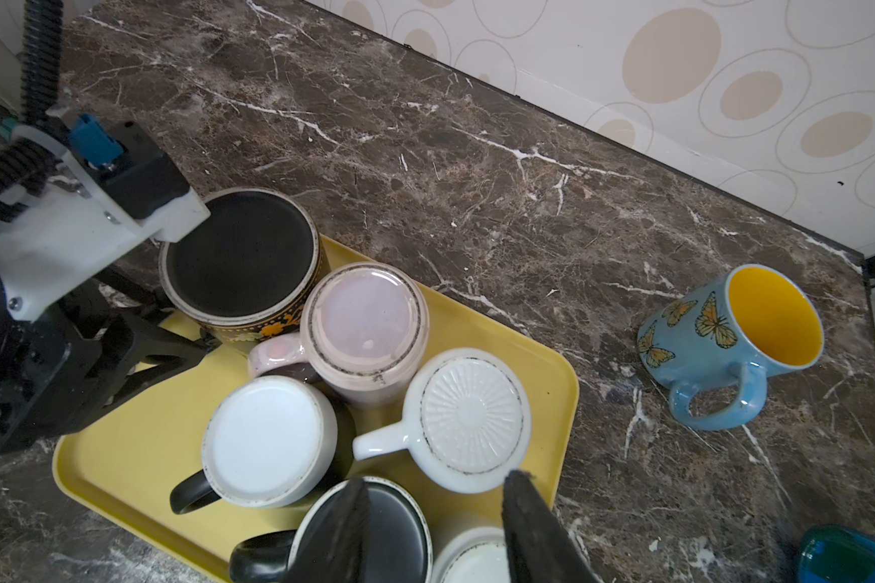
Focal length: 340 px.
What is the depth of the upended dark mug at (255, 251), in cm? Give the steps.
Physical span ≈ 10.0 cm
Edge pixels: (199, 324), (294, 202)
Apparent span = sqrt((294 - 199)^2 + (324 - 202)^2) = 155 px
Distance = focal length * physical span / apparent span = 340 * 10.0 / 155 = 21.9 cm
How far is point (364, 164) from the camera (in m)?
0.419
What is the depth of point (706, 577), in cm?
29.7
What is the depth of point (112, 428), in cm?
27.5
